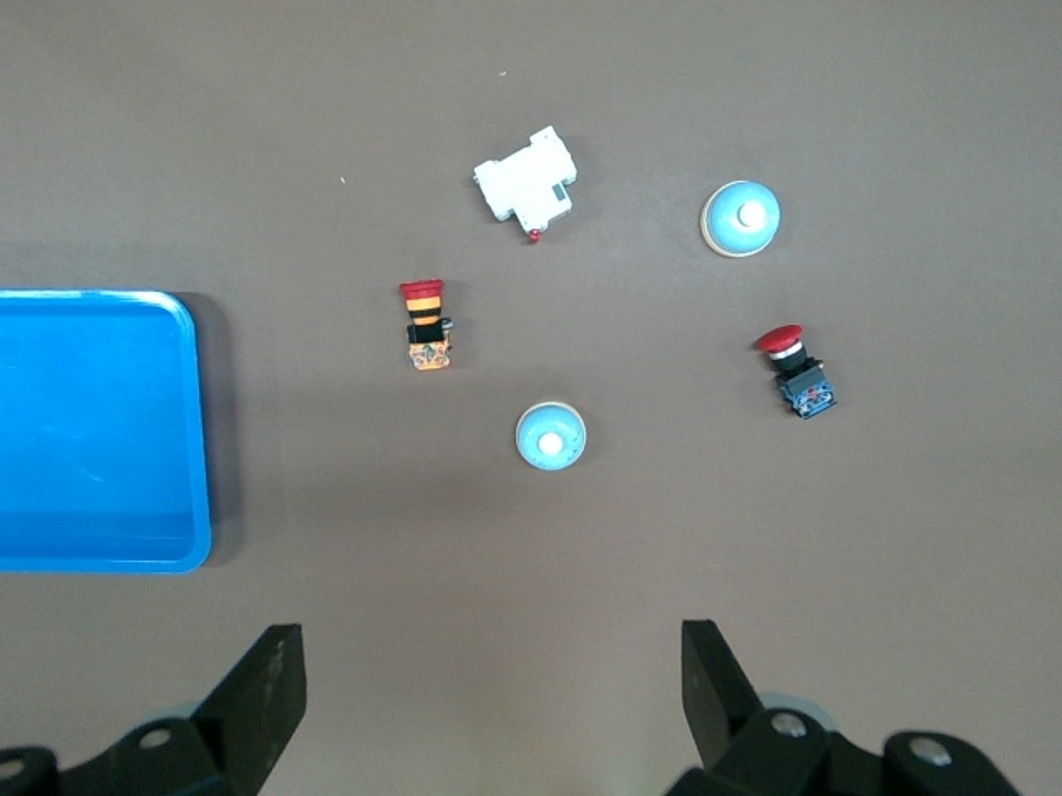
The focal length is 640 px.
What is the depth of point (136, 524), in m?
0.619
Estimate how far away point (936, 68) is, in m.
0.534
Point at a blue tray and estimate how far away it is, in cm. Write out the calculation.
Pixel: (102, 443)
Edges: (105, 291), (105, 571)
Size in the image = 571 - 291 = 280 px
Actual size ~ 26.2 cm
Distance from the camera = focal length * actual size / size in the image = 640 * 26.2 / 280 = 59.9 cm
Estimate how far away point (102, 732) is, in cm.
66.0
